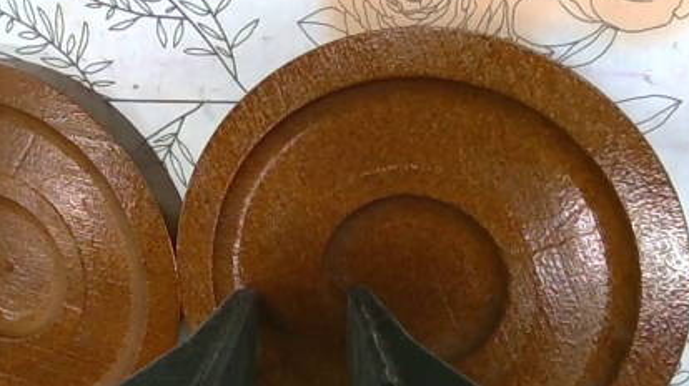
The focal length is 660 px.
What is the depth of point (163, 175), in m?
0.161
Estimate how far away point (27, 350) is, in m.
0.179
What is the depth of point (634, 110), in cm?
13.1
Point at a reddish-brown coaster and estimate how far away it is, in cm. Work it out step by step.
Pixel: (445, 172)
Edges: (185, 304), (670, 182)
Size in the image = sqrt((670 - 185)**2 + (304 - 182)**2) = 500 px
Physical size ~ 10.7 cm
Depth = focal length * physical size / size in the image = 660 * 10.7 / 500 = 14.1 cm
